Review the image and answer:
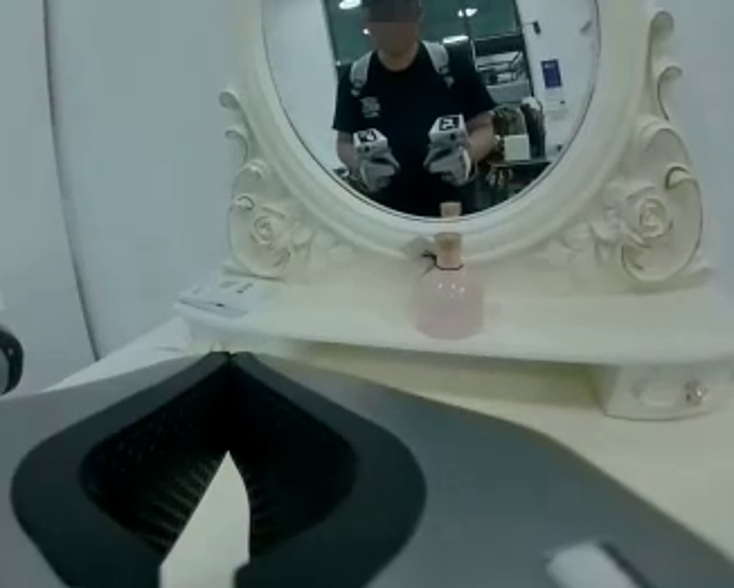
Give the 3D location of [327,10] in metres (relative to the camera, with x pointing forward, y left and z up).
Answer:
(0.378, 0.028, 0.393)

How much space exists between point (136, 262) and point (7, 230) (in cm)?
38.4

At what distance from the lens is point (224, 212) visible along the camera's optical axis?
562 millimetres

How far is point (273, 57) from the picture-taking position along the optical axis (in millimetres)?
413

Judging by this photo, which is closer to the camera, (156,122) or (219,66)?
(219,66)

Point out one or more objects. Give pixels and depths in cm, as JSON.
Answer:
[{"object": "bottle", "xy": [442, 291], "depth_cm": 39.1}]

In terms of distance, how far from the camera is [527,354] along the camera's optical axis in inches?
14.34

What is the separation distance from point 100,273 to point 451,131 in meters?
0.92

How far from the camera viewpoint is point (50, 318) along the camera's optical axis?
2.361 feet

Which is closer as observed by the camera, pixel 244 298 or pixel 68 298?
pixel 244 298

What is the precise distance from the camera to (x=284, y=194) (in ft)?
1.56

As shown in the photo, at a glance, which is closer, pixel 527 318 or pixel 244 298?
pixel 527 318

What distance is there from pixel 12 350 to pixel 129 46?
74.1 centimetres

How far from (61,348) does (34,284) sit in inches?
8.85

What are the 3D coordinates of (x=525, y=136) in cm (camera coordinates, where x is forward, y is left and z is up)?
(41.1, -21.1, 18.2)

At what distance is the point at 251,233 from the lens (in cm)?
50.6

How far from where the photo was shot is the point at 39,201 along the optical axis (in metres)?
0.61

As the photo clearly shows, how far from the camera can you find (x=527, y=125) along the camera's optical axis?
1.326 ft
